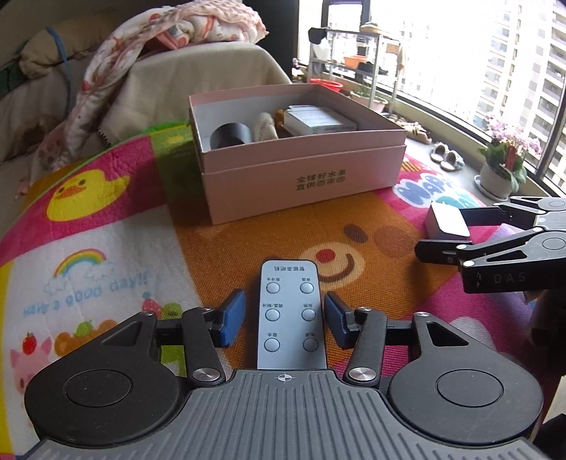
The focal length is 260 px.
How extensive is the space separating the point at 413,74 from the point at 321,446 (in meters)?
2.69

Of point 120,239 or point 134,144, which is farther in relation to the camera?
point 134,144

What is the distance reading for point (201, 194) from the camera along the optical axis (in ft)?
0.83

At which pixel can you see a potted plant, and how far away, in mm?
(504, 159), 1110 mm

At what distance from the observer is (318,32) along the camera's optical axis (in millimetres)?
2017

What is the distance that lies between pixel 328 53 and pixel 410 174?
2.56 meters

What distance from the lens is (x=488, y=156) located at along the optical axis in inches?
47.53

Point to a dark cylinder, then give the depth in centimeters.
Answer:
(232, 136), 24.9 centimeters

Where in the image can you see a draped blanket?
(122, 48)

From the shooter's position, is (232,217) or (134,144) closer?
(232,217)

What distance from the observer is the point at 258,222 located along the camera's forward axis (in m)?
0.22

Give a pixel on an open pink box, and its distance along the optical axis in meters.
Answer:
[304,166], 0.211 meters

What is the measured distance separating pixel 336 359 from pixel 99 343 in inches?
4.65

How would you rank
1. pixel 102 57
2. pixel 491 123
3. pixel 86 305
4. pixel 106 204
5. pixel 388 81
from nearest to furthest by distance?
pixel 86 305
pixel 106 204
pixel 102 57
pixel 491 123
pixel 388 81

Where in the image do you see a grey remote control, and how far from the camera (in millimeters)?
(289, 315), 140 millimeters

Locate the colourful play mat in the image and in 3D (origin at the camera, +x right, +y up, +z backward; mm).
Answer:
(106,254), at (-151, -18, -190)

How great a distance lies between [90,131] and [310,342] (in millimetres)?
513

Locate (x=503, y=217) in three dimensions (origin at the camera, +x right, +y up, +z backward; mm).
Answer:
(208, 15, -185)

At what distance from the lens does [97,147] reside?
363 millimetres

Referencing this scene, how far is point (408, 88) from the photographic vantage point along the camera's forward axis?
196.8 cm

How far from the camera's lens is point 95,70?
1.101 ft

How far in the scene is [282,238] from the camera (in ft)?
0.69

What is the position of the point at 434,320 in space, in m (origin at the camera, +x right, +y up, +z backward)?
(0.056, -0.032, -0.083)
